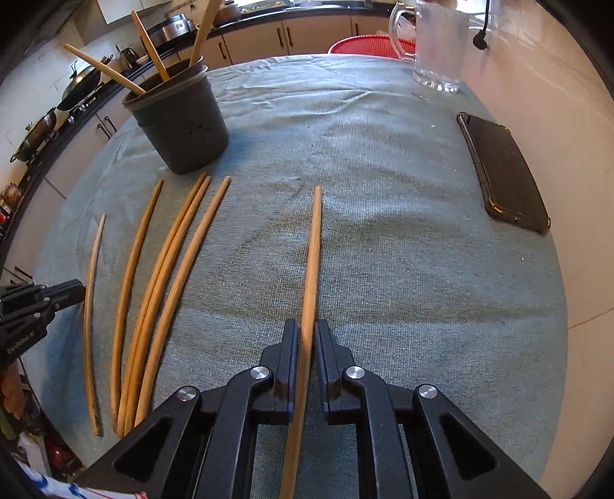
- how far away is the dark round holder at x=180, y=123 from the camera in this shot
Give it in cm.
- 15.3 cm.
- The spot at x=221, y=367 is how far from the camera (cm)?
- 12.4 cm.
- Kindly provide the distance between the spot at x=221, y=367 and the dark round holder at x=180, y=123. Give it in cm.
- 19.0 cm.
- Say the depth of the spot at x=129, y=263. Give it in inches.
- 6.3 in.
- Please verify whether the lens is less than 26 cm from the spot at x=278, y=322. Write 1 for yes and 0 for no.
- 1
